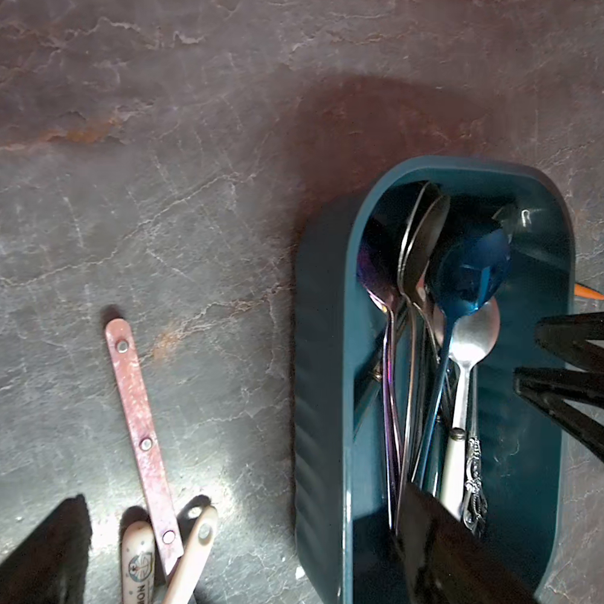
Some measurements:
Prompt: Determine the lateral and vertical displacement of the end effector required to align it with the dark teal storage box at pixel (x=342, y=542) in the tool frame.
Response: Move the gripper 4.1 cm right and 8.5 cm down.

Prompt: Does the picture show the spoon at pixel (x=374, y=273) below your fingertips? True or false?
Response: False.

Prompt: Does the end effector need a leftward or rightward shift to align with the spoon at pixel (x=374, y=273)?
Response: Easy: right.

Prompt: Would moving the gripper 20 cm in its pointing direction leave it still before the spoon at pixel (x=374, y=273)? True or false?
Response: false

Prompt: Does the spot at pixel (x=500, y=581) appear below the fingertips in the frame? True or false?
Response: True.

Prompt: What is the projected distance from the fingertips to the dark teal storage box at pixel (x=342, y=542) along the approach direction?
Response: 4.8 cm or so.

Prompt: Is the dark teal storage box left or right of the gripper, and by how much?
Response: Approximately 4.1 cm right.

